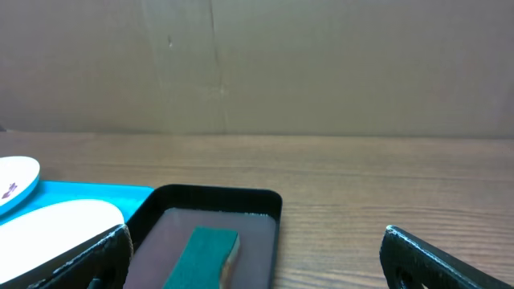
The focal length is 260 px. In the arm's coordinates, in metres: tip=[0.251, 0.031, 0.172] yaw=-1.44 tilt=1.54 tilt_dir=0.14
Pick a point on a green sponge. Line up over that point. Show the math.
Green sponge: at (201, 271)
Where the gripper would land: below the image
Gap right in the image ≈ -0.062 m
Gap up in the image ≈ 0.104 m
Image right, in the arm's axes = (cos(yaw), sin(yaw)) = (cos(-1.44), sin(-1.44)) = (0.130, -0.991)
Image up, in the arm's axes = (-sin(yaw), cos(yaw)) = (0.991, 0.130)
Move = gap right × image right + gap up × image up = -0.062 × (0.130, -0.991) + 0.104 × (0.991, 0.130) = (0.095, 0.075) m
Target = tip + move = (0.251, 0.031) + (0.095, 0.075) = (0.346, 0.106) m
Distance to move = √(0.095² + 0.075²) = 0.121 m
Lined up already (within 0.02 m)? 0.121 ≥ 0.02, so no
